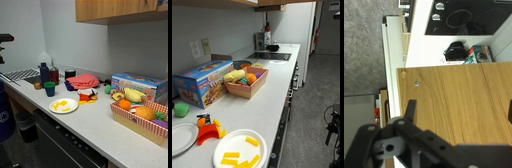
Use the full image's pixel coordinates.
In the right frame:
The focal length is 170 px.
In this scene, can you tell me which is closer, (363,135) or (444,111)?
(363,135)

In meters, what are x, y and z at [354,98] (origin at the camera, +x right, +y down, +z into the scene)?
(-1.883, 0.367, 4.368)

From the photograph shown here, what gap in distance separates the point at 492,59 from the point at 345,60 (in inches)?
96.18

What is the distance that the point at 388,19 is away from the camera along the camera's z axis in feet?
7.195

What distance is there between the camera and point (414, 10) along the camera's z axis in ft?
3.163

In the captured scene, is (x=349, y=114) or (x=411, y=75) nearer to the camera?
(x=411, y=75)

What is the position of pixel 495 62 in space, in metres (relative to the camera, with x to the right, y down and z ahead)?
(0.149, -0.047, 0.379)

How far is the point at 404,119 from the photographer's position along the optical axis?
11.9 centimetres

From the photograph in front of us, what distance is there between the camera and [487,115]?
0.325m

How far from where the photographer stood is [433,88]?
0.331 meters

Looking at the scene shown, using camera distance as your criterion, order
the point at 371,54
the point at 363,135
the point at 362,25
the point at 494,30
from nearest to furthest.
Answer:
the point at 363,135
the point at 494,30
the point at 362,25
the point at 371,54

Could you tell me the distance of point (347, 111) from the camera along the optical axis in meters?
4.183

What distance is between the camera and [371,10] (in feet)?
6.824

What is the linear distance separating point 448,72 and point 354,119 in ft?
14.027

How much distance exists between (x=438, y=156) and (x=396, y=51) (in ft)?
6.383

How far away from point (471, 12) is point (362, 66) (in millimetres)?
2611

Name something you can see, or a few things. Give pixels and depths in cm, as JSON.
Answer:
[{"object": "cooktop", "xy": [465, 18], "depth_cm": 102.8}, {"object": "wooden door panel", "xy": [465, 93], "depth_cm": 33.7}, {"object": "small box", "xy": [481, 55], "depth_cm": 134.5}]

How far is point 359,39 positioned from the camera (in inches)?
97.03
